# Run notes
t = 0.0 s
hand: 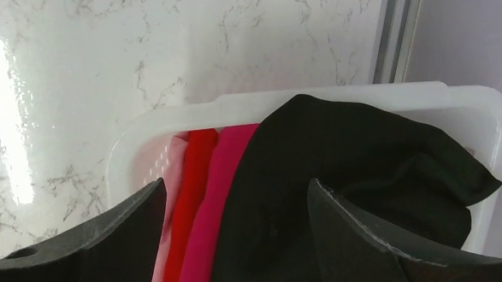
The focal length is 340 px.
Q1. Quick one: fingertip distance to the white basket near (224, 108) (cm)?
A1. Distance is 4.8 cm.

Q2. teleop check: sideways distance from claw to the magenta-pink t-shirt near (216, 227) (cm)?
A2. Estimate: 1.2 cm left.

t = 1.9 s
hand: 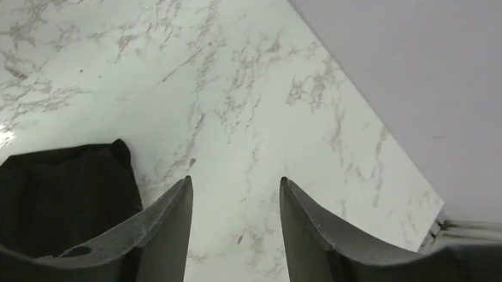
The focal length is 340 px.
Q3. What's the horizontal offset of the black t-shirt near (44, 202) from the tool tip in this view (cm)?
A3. Should be 21.7 cm left.

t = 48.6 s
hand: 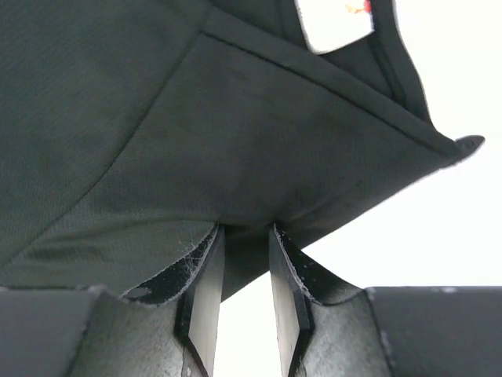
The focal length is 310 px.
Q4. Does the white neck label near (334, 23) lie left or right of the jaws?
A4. I'd say right.

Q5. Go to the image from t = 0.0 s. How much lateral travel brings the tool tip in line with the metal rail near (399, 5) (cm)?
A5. It comes to 15.0 cm right.

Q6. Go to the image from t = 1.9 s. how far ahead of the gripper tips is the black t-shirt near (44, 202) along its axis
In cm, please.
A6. Looks like 11.3 cm.

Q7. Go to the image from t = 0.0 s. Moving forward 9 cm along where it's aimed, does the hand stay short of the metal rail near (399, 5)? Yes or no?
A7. yes

